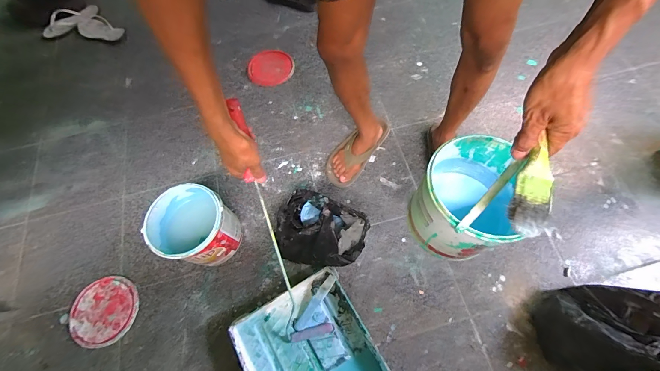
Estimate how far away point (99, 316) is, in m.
0.79
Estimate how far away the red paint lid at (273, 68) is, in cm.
112.4
